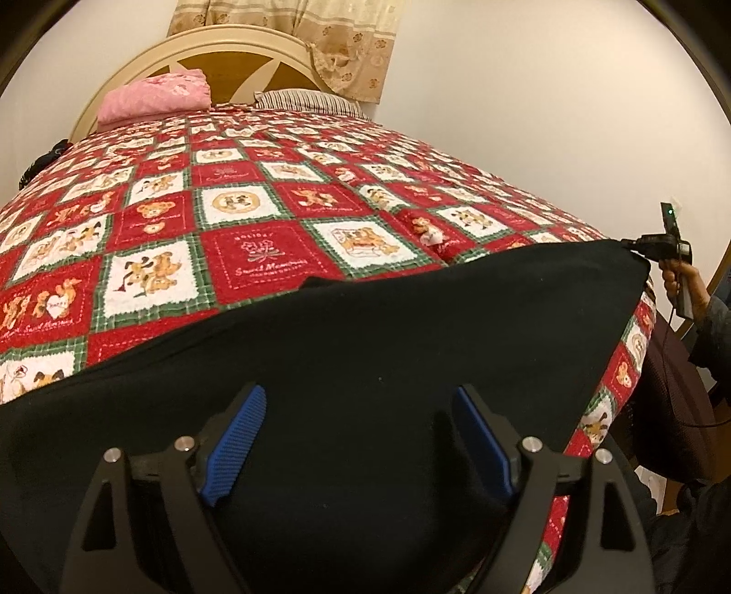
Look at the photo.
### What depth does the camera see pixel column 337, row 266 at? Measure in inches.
Approx. 8.3 inches.

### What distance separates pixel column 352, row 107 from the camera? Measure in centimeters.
Approx. 127.7 centimeters.

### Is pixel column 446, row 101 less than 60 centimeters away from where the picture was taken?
No.

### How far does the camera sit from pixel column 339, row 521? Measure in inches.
Approx. 3.1 inches.

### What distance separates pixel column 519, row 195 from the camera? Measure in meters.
Approx. 0.645 meters.

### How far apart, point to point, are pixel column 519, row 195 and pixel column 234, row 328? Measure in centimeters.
Approx. 80.9 centimeters.

